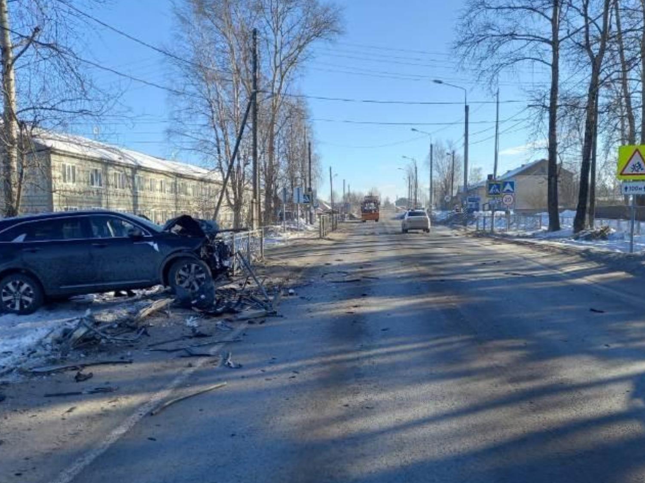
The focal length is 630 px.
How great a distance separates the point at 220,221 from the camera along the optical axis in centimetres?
5069

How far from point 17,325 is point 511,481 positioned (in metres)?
7.59

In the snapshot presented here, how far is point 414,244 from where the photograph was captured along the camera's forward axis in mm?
28815

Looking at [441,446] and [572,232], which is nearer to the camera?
[441,446]

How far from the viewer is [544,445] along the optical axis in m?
4.59

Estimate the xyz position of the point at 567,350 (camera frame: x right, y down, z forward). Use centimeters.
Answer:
(291, 129, 753)

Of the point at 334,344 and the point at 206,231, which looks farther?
the point at 206,231

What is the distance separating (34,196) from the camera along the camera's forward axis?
3362 cm

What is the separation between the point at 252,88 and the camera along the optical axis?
2876 cm

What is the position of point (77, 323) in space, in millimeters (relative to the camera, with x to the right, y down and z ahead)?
(-3148, 1062, 8029)

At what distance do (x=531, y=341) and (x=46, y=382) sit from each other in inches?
225

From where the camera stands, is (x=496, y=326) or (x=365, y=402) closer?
(x=365, y=402)

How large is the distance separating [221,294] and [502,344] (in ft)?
19.6

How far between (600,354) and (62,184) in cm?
3307

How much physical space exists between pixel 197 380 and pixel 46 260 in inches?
202

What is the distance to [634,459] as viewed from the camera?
4336 mm

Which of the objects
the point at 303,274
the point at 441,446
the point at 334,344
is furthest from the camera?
the point at 303,274

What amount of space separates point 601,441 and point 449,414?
1.19 meters

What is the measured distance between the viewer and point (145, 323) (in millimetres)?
9287

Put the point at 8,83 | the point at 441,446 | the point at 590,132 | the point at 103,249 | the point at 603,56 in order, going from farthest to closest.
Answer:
the point at 590,132
the point at 603,56
the point at 8,83
the point at 103,249
the point at 441,446

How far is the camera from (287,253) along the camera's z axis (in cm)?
2502

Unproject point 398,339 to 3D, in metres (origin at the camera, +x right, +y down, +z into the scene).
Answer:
(0.99, 1.29, 8.25)

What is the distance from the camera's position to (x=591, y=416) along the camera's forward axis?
520 centimetres
